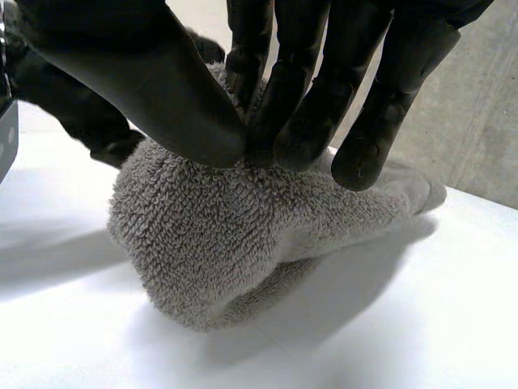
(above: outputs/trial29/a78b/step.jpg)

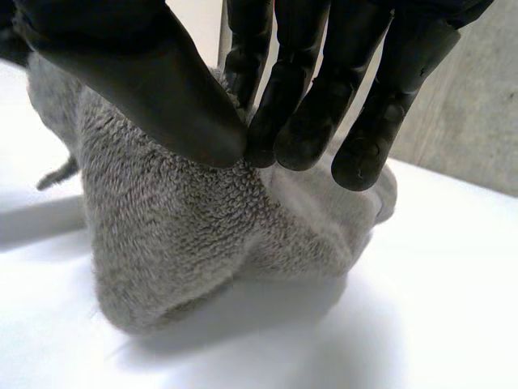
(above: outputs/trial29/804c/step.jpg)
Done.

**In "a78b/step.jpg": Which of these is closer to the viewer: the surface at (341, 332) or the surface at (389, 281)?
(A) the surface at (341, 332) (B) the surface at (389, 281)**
A

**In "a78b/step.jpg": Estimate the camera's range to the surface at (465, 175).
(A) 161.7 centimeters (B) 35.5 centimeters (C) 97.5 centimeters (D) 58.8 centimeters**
D

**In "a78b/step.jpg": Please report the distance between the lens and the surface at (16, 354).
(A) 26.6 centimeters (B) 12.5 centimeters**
A

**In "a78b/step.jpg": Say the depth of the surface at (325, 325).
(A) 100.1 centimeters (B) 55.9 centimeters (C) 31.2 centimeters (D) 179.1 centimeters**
C

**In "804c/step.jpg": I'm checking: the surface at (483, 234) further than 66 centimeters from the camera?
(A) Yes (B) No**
B

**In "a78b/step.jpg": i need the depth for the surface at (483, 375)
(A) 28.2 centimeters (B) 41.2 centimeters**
A

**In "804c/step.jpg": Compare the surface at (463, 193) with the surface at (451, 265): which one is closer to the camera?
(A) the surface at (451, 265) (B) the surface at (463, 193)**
A

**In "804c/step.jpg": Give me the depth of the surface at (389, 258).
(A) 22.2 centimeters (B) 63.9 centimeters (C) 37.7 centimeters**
C

